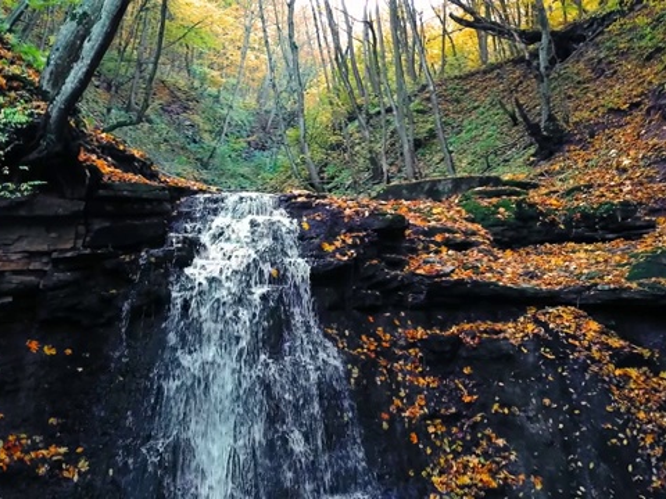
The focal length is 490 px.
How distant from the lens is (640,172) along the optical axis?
952 cm

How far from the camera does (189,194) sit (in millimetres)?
10079

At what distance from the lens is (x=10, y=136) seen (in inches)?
244

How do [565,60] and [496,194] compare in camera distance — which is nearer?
[496,194]

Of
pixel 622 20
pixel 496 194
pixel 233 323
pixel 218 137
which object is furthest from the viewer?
pixel 218 137

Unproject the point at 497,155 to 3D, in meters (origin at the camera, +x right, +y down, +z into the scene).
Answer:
(4.86, -2.77, 14.56)

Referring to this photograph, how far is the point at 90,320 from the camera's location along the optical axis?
7.05 meters

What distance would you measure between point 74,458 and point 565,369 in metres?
6.47

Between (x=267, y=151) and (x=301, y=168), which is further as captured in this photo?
(x=267, y=151)

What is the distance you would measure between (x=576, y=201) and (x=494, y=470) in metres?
5.54

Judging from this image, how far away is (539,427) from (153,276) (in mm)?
5883

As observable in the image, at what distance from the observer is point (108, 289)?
23.9ft

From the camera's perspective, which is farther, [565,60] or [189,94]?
[189,94]

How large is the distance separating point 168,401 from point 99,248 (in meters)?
2.44

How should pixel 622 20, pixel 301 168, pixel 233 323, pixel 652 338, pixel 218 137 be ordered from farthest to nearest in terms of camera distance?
pixel 218 137, pixel 301 168, pixel 622 20, pixel 233 323, pixel 652 338

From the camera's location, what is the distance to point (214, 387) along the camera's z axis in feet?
23.5

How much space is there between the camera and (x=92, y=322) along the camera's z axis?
23.1ft

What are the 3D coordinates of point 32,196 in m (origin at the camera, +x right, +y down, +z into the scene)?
(-4.03, -0.72, 6.65)

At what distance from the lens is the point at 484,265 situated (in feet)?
25.8

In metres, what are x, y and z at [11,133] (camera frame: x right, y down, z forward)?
(-4.01, -1.45, 6.19)

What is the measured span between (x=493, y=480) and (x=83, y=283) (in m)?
6.13

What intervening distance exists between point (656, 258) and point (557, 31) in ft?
41.1

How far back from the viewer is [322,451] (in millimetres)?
6794
